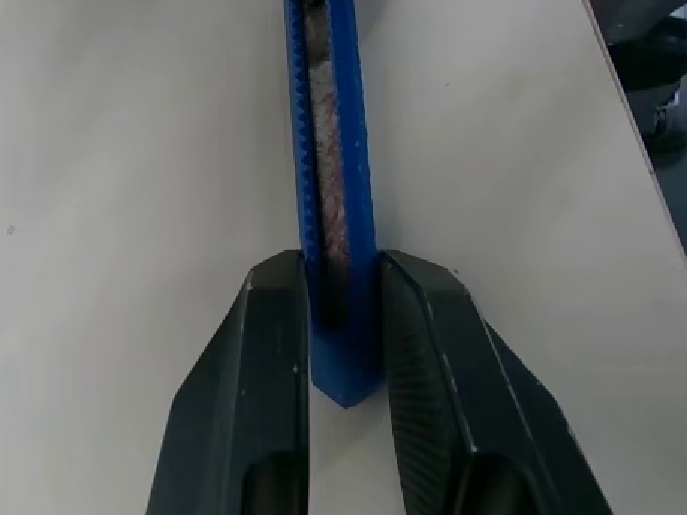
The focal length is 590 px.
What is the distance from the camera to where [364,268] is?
0.10 metres

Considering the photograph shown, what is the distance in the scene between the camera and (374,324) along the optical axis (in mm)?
97

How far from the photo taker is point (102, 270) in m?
0.12

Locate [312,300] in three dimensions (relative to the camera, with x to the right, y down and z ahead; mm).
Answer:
(-6, 7, 101)

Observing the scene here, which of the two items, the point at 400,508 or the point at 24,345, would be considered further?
the point at 24,345

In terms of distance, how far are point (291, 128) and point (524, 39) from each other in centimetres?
4.2

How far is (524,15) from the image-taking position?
0.10 metres

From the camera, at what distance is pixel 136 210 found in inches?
4.57

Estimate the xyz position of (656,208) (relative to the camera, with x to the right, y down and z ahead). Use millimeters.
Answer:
(45, -7, 86)

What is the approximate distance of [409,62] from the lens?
0.333 ft

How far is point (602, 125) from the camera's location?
0.298 feet

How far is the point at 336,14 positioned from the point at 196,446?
78 millimetres

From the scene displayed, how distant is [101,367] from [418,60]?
82mm

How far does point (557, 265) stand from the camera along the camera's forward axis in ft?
0.29

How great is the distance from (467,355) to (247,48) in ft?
0.24

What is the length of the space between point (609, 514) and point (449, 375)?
20 millimetres

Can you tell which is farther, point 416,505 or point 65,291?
point 65,291

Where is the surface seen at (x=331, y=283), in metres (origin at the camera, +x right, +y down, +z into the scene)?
(-0.002, 0.004, 0.100)

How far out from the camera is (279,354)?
6.7 centimetres

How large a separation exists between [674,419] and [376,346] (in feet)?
0.14
